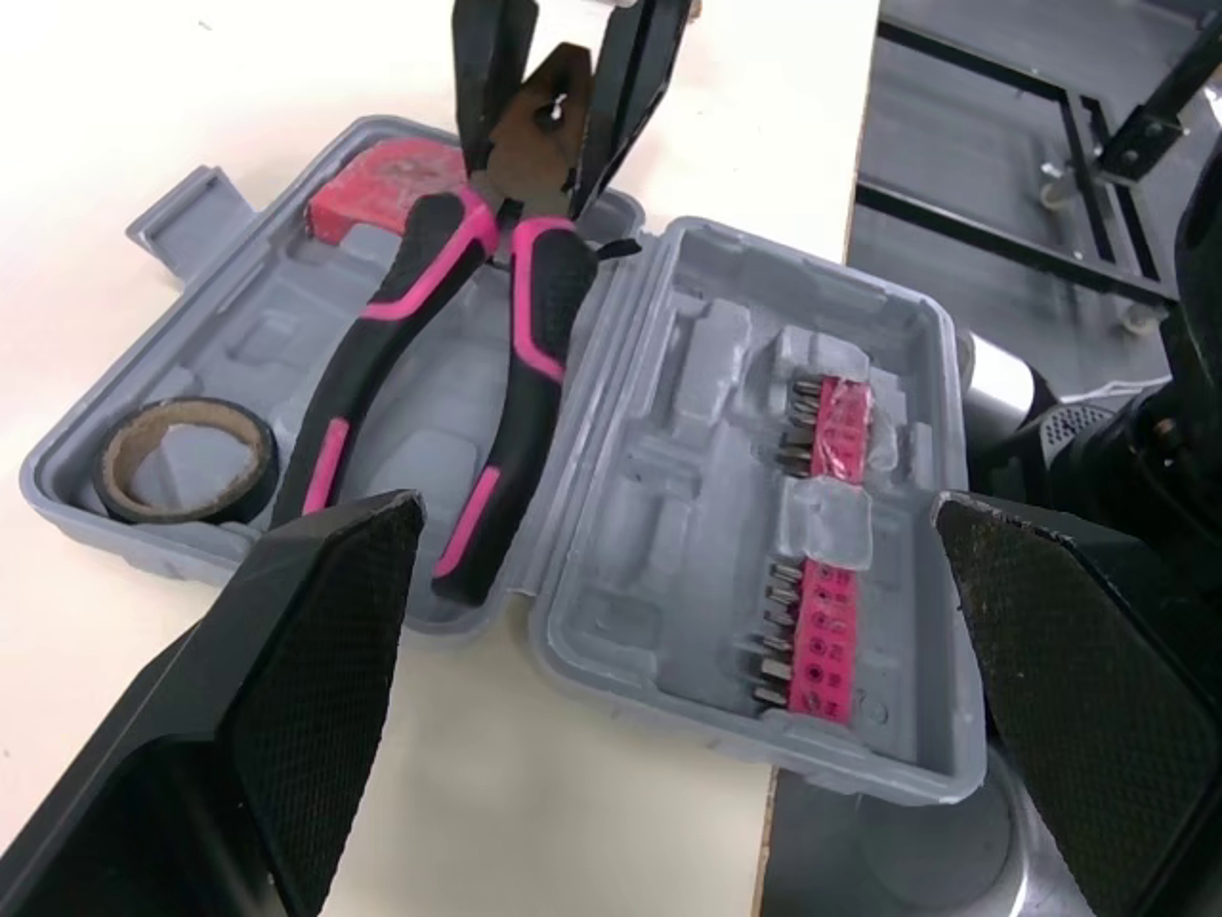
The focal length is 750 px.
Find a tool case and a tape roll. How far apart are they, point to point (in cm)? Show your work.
Tool case: at (659, 520), depth ≈ 22.1 cm
Tape roll: at (138, 434), depth ≈ 20.1 cm
Gap across the image ≈ 14.4 cm
Depth gap = 22.1 − 20.1 = 2.0 cm
Distance = √(gap across the image² + depth gap²) = √(14.4² + 2.0²) = 14.5 cm
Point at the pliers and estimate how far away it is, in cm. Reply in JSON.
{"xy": [545, 142], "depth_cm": 20.1}
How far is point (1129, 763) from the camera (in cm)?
6.4
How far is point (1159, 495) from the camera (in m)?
0.24
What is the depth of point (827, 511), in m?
0.23
